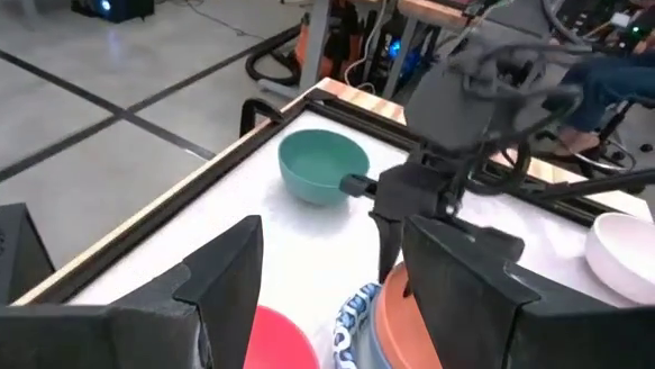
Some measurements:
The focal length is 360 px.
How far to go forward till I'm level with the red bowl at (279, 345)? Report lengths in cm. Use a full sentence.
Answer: Along the tool axis, the red bowl at (279, 345) sits beyond the tool tip by 19.7 cm.
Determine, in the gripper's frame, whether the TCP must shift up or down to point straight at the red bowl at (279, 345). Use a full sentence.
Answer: In the gripper frame, the vertical direction toward the red bowl at (279, 345) is down.
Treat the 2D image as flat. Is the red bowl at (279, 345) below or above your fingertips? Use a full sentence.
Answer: In the 2D image, the red bowl at (279, 345) is below the fingertips.
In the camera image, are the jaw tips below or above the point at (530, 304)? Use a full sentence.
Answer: The jaw tips appear above the point at (530, 304) in the camera image.
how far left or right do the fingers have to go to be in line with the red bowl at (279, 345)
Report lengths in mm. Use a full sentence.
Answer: Compared with the fingertips, the red bowl at (279, 345) sits off to the side by 31 mm left.
